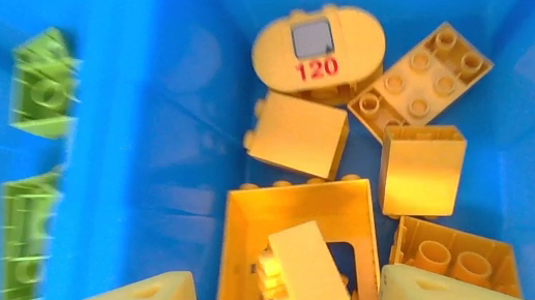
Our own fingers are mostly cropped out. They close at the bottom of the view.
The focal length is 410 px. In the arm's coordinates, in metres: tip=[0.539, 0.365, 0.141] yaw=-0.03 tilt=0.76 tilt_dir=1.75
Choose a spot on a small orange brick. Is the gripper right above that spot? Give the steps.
Small orange brick: at (307, 283)
Going straight down, the gripper lands at: (318, 275)
Error right in the image ≈ -0.003 m
Error up in the image ≈ -0.003 m
Image right, in the arm's axes = (cos(yaw), sin(yaw)) = (cos(-0.03), sin(-0.03)) = (1.000, -0.030)
Image up, in the arm's axes = (-sin(yaw), cos(yaw)) = (0.030, 1.000)
Move = error right × image right + error up × image up = -0.003 × (1.000, -0.030) + (-0.003) × (0.030, 1.000) = (-0.003, -0.003) m
New position = tip + move = (0.539, 0.365) + (-0.003, -0.003) = (0.536, 0.362) m
Length of the move = √((-0.003)² + (-0.003)²) = 0.004 m
Lined up (within 0.02 m)? 0.004 < 0.02, so yes
